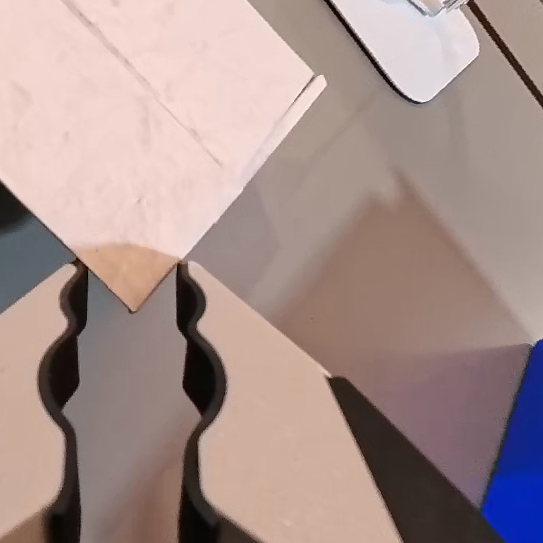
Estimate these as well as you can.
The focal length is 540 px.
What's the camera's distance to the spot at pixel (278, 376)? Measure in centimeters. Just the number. 9.5
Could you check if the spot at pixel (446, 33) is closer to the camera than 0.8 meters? Yes.
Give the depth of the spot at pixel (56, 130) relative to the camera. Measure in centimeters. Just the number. 12.8
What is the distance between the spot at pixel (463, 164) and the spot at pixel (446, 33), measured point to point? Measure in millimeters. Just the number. 127
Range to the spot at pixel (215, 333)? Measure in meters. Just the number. 0.103
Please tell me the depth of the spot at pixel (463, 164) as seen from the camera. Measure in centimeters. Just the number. 42.7
